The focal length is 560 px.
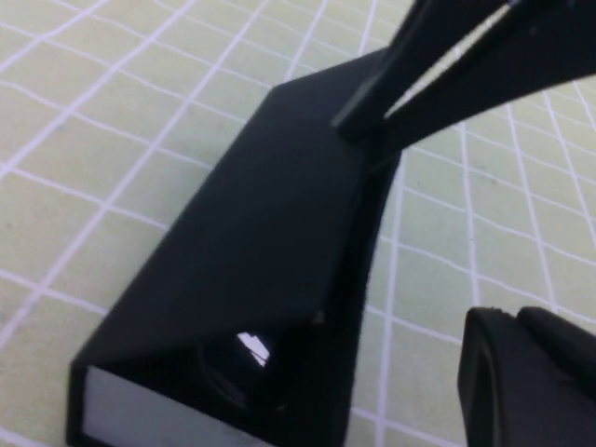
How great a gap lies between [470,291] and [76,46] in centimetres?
23.0

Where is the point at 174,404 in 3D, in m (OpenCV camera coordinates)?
(-0.028, 0.041, 0.133)

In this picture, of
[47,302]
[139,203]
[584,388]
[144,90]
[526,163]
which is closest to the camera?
[584,388]

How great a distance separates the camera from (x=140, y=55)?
306mm

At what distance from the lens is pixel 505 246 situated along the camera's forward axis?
285mm

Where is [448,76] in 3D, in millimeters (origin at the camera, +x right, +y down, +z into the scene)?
(38, -38, 139)

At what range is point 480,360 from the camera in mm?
99

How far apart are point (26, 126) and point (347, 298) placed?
0.160m

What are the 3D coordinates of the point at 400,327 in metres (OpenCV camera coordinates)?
(0.042, 0.038, 0.221)

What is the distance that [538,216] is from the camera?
317 millimetres

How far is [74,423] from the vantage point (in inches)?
5.96

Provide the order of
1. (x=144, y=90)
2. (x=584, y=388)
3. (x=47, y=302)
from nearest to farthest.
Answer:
(x=584, y=388)
(x=47, y=302)
(x=144, y=90)

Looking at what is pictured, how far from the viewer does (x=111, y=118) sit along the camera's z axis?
0.258m

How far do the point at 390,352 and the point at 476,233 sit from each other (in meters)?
0.104

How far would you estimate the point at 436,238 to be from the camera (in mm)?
271

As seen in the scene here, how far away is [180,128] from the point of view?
0.886 feet

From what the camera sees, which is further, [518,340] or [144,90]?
[144,90]

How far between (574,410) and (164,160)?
205 mm

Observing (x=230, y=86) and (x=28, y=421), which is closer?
(x=28, y=421)

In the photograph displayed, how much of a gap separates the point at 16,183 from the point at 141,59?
12.0 centimetres

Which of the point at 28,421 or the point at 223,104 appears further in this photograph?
the point at 223,104

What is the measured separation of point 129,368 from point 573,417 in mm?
97

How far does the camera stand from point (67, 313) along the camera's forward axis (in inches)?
7.06
